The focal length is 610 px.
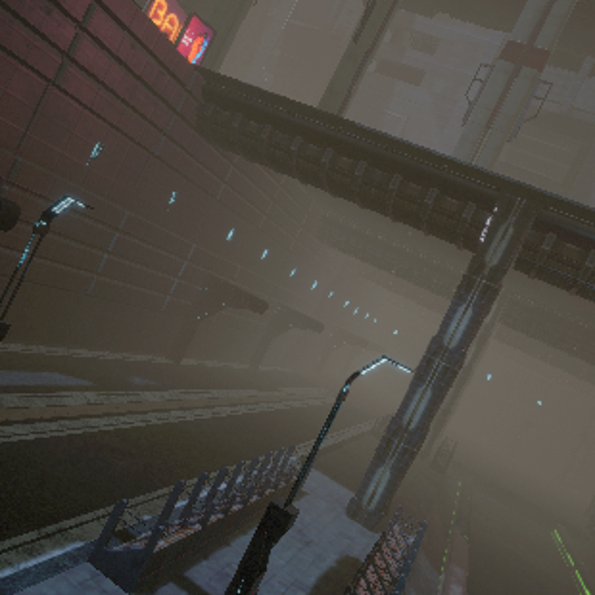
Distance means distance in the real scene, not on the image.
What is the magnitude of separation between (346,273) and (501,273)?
3493 cm

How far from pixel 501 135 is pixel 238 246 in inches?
575

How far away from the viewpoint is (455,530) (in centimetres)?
2809

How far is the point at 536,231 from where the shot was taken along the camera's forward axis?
20.6 meters

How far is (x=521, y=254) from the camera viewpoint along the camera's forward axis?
20.6 m

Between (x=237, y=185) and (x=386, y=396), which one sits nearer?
(x=237, y=185)

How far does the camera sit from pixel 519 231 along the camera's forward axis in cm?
2063

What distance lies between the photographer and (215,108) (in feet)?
78.4

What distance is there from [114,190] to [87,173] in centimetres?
175

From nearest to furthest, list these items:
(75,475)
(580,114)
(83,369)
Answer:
(75,475) < (83,369) < (580,114)

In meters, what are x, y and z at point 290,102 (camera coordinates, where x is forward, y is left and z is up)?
(22.04, 0.33, 7.03)

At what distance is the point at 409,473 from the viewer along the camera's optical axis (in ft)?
111

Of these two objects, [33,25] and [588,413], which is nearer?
[33,25]

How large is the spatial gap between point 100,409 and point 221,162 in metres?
13.6

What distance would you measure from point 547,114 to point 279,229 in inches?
794

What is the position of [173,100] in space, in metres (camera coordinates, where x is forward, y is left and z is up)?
(22.79, 4.76, 7.44)

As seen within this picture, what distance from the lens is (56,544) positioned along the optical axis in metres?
10.8

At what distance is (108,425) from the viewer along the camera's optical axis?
17.8 metres

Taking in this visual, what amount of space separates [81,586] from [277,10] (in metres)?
66.0

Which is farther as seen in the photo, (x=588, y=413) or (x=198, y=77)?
(x=588, y=413)

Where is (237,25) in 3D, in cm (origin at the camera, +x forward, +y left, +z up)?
(3188, 330, 1427)

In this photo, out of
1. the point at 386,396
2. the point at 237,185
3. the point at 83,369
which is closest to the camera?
the point at 83,369

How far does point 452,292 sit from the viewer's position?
132 feet
